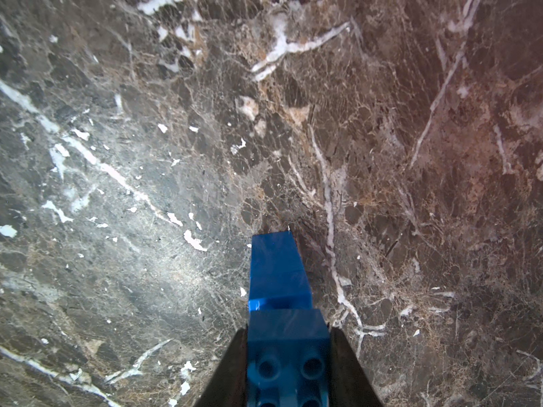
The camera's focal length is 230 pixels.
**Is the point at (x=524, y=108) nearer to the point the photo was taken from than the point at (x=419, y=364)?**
yes

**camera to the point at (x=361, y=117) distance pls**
Roughly 166 mm.

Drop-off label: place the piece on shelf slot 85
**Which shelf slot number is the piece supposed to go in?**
The piece should go in shelf slot 85.

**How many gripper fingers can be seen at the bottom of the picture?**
Two

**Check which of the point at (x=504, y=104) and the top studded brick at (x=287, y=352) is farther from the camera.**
The point at (x=504, y=104), I'd say.

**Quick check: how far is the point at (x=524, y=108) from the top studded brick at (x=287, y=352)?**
Straight line: 247 mm.

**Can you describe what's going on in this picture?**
A camera looks down at a glossy brown and grey marble-like surface crossed by white veins. Near the bottom, dark gripper fingers are on either side of a blue toy brick with studs, and another smooth blue piece sits just beyond it. Light reflects off the left side of the surface, while the right side has a reddish tint.

